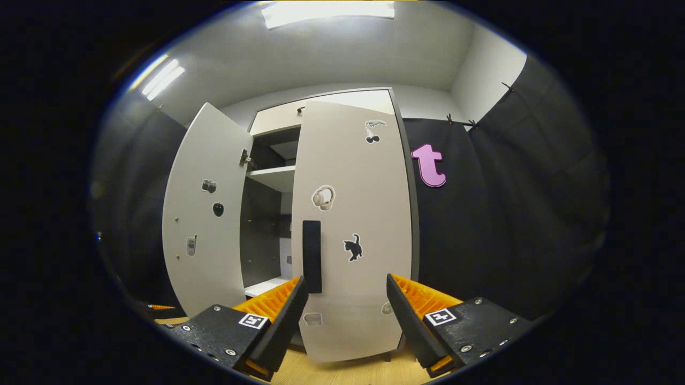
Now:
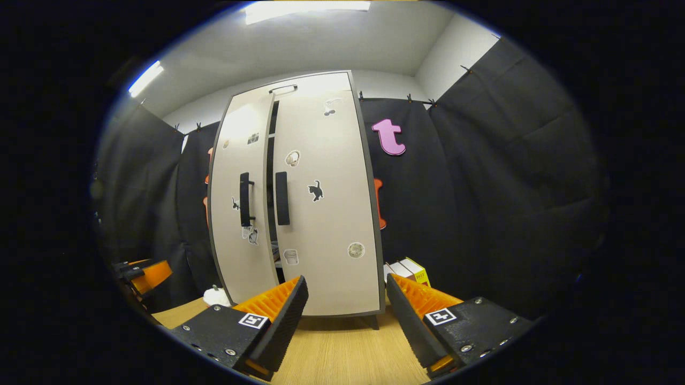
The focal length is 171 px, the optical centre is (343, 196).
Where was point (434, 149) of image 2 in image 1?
[475, 179]
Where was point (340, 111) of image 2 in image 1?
[382, 137]
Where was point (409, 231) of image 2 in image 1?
[441, 269]
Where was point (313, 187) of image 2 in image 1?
[350, 243]
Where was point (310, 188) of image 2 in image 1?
[347, 244]
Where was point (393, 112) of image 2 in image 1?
[432, 135]
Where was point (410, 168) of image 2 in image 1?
[449, 201]
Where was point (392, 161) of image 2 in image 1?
[431, 194]
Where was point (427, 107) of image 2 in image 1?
[467, 129]
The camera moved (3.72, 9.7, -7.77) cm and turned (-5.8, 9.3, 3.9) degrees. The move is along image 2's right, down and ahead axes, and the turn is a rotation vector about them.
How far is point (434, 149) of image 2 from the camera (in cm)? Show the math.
Same point in image 1: (475, 179)
Lens distortion: too large to triangulate
Depth by eye ≈ 94.6 cm
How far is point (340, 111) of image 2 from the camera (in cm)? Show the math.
Same point in image 1: (382, 137)
Lens distortion: too large to triangulate
Depth by eye ≈ 50.0 cm
